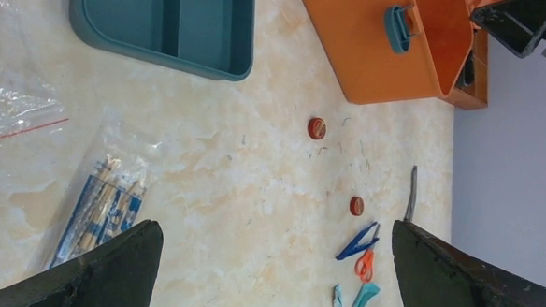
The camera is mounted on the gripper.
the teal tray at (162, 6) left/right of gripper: Left
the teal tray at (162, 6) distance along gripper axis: 23.7 cm
